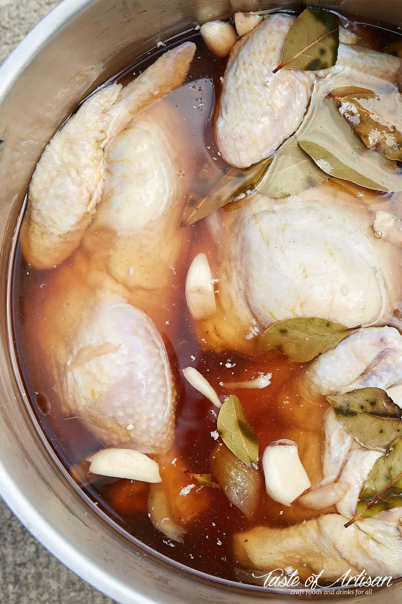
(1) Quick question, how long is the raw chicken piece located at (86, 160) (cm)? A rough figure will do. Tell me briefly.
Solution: My estimate is 13 cm.
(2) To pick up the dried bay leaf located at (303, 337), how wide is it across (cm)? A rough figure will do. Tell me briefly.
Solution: 2 cm, roughly.
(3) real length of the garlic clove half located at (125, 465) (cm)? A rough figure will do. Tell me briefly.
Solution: Probably 3 cm.
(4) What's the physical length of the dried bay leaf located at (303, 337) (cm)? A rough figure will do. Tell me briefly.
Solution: 5 cm or so.
